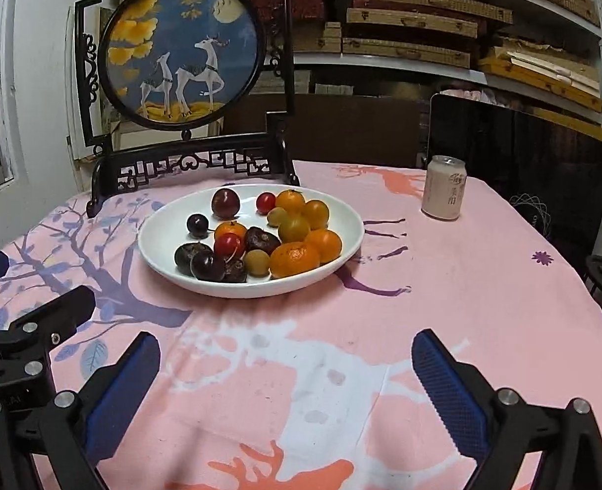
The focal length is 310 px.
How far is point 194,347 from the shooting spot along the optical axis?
221 mm

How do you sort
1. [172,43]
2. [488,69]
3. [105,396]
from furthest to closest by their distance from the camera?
[488,69]
[172,43]
[105,396]

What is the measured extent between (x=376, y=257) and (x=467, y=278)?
10.9cm

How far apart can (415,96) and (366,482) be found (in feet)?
4.286

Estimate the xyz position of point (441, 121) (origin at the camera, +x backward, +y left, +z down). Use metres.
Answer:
(-0.991, -0.528, -0.459)

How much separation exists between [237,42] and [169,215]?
0.341m

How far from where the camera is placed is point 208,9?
1.328 ft

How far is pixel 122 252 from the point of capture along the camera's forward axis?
0.339 meters

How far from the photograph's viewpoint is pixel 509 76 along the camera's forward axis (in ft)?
2.831

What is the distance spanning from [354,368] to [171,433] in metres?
0.136

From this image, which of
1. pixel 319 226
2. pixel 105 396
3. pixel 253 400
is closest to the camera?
pixel 105 396

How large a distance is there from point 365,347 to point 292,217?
0.169 metres

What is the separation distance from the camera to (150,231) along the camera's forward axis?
329mm

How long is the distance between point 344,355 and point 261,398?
71 millimetres

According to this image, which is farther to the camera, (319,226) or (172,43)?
(172,43)

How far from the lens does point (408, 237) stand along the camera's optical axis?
1.250 feet

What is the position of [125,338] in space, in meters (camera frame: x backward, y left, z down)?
(-0.222, 0.150, 0.081)

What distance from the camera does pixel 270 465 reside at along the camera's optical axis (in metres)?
0.142

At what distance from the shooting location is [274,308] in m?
0.266

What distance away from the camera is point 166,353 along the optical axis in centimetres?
21.3

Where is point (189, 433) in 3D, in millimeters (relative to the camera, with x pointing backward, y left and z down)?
(-157, 70, 120)

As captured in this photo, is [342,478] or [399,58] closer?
[342,478]

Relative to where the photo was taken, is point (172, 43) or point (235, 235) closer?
point (235, 235)
